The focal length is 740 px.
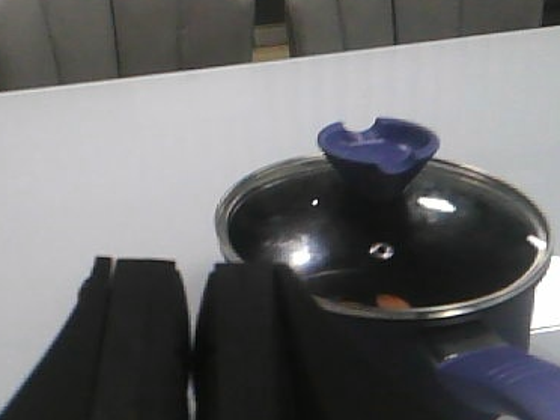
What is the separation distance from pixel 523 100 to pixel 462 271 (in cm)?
49.4

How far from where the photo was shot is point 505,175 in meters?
0.650

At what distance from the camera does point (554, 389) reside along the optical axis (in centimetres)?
28.3

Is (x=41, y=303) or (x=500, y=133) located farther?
(x=500, y=133)

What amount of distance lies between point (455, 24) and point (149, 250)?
1.052 meters

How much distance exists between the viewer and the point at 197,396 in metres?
0.092

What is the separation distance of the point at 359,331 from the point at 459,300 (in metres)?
0.046

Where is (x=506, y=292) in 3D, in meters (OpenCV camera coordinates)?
(0.099, 0.036, 0.346)

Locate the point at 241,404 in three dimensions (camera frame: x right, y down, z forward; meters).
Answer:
(-0.005, 0.022, 0.087)

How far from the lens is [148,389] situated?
0.084 metres

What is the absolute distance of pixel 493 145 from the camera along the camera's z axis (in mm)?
701

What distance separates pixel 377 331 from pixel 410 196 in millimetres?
97

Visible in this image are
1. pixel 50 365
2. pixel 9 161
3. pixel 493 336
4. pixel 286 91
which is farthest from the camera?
pixel 286 91

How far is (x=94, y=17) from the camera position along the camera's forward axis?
1328mm

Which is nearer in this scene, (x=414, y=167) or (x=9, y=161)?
(x=414, y=167)

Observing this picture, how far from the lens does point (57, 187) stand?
0.645m

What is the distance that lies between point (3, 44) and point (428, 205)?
1.012 metres

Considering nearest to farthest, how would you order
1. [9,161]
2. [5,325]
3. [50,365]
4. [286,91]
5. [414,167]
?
[50,365], [414,167], [5,325], [9,161], [286,91]

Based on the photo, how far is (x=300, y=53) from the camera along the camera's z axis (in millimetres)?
1311

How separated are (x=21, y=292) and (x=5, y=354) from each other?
2.51 inches

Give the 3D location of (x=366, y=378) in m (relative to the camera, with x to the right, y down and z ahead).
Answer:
(0.009, 0.018, 0.086)

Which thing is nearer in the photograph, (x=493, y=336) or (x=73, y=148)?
(x=493, y=336)

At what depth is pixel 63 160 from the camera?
0.695 meters
